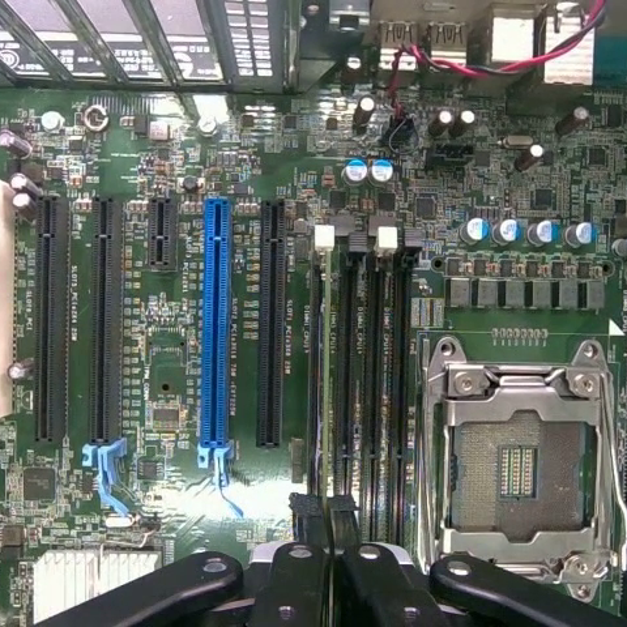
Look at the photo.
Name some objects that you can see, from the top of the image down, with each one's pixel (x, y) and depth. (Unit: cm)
black expansion slot: [162, 243]; 19.0 cm
black expansion slot: [405, 260]; 18.9 cm
black expansion slot: [352, 263]; 18.6 cm
black expansion slot: [378, 271]; 19.5 cm
black memory slot: [273, 273]; 19.5 cm
blue expansion slot: [217, 277]; 19.0 cm
black expansion slot: [51, 315]; 19.0 cm
black expansion slot: [105, 391]; 19.3 cm
black memory slot: [314, 421]; 19.8 cm
silver heatsink: [63, 579]; 18.9 cm

